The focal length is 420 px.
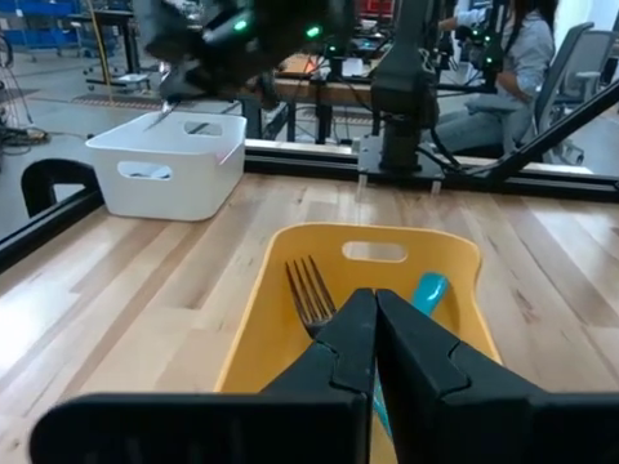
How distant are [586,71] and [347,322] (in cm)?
412.3

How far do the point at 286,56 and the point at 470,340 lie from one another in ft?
0.969

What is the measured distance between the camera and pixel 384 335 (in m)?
0.084

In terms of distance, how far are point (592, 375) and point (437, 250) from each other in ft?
0.462

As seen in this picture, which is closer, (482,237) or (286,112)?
(482,237)

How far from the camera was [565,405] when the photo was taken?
0.108ft

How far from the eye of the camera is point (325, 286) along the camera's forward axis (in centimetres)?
30.7

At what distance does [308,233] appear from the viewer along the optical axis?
315 millimetres

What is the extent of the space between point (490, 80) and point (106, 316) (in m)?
1.778

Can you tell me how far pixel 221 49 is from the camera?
0.389 m

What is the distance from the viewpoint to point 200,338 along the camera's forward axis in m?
0.313

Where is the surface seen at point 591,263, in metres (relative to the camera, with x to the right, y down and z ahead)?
(0.304, 0.034, 0.427)

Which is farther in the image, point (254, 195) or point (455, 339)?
point (254, 195)

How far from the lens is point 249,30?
0.374 metres

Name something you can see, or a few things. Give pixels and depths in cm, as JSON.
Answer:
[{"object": "desk", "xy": [334, 94], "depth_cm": 153.7}]

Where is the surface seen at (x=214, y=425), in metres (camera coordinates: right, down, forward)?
(-0.008, 0.016, 0.035)

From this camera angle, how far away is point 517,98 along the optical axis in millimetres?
1733

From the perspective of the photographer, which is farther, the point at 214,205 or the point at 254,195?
the point at 254,195
